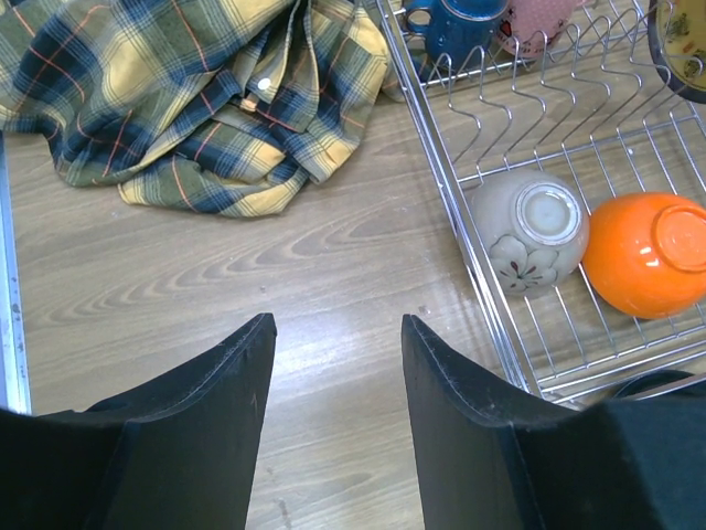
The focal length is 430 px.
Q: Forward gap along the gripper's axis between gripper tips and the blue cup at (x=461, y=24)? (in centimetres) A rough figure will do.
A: 33 cm.
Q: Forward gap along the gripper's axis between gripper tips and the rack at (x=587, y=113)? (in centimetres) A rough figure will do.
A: 34 cm.
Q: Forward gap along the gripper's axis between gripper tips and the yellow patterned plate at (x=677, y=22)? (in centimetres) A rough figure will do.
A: 32 cm.
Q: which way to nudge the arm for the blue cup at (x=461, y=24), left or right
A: Right.
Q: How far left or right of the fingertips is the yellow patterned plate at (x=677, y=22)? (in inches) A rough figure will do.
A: Right: 11 in.
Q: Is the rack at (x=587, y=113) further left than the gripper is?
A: No.
